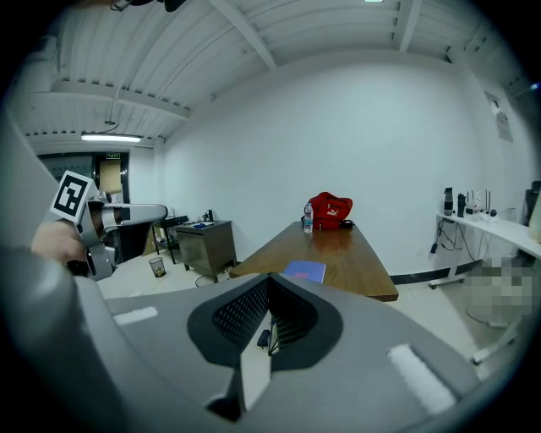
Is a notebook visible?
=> yes
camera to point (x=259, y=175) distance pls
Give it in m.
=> 1.42 m
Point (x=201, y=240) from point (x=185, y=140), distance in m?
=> 1.97 m
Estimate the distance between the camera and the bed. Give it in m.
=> not visible
